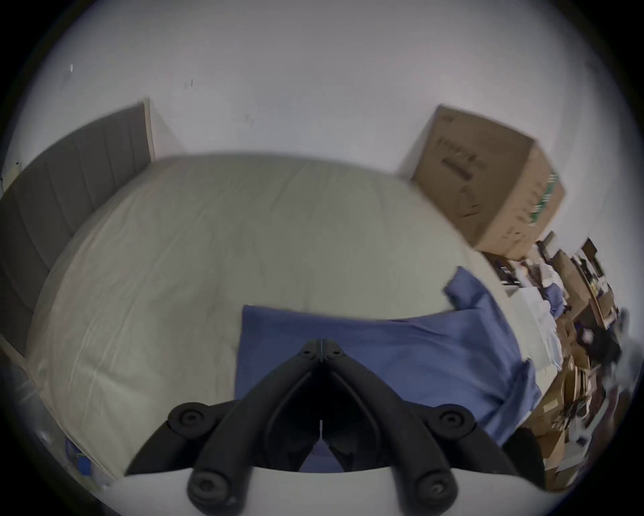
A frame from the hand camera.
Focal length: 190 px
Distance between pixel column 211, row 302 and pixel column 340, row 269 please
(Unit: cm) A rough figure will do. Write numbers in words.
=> twenty-five centimetres
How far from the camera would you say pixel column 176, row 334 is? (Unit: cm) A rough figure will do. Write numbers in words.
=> twenty-three centimetres
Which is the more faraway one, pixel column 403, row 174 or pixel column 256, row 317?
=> pixel column 403, row 174
